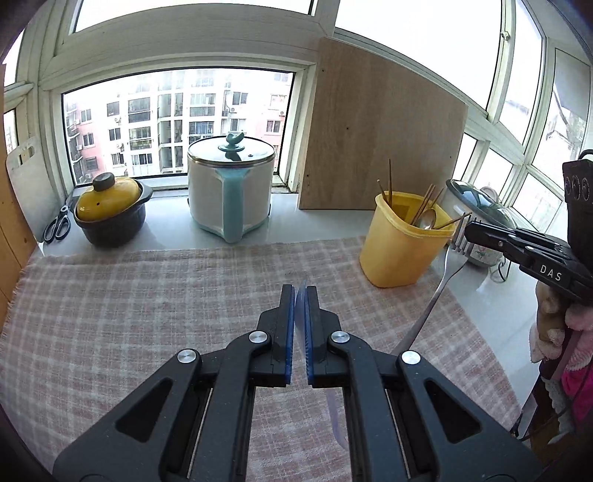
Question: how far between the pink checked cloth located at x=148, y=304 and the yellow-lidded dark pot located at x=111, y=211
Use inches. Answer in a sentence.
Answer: I'd say 7.0 inches.

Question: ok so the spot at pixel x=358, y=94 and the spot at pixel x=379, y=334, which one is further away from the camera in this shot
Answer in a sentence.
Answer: The spot at pixel x=358, y=94 is deeper.

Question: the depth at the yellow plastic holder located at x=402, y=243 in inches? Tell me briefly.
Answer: Maybe 12.3 inches.

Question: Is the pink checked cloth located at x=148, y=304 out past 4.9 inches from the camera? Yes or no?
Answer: Yes.

